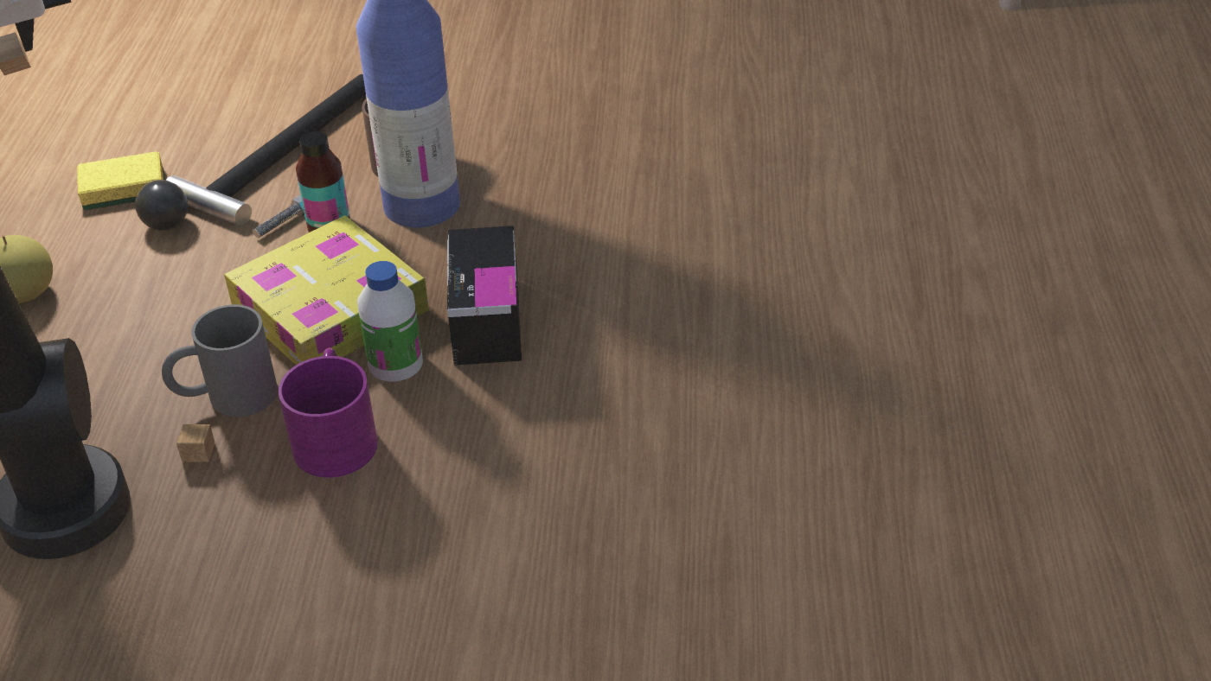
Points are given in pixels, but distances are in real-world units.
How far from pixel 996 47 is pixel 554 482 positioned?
0.94 m

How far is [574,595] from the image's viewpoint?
123.0cm

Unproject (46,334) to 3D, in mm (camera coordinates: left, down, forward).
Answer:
(582, -7, 1497)

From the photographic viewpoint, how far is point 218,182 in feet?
5.41

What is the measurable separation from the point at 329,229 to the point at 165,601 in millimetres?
472

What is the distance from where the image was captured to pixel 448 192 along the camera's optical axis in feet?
5.29

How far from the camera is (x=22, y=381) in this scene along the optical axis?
1.15 meters

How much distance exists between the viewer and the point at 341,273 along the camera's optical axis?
149.1 centimetres

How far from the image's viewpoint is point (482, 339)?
142.8 cm

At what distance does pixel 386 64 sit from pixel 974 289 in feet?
2.16

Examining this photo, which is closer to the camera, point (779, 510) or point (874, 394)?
point (779, 510)

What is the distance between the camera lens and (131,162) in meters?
1.68

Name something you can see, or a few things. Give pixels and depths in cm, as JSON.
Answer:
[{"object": "bottle", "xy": [320, 181], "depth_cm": 155.7}, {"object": "box", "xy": [483, 295], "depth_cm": 141.3}]

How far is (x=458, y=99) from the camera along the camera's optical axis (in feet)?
5.96

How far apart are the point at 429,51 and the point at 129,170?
16.75 inches

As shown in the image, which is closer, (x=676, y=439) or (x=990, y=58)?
(x=676, y=439)

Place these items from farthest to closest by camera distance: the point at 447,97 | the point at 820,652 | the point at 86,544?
the point at 447,97 > the point at 86,544 > the point at 820,652

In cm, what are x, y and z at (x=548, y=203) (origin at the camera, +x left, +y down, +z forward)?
(6.5, -15.7, 165.0)
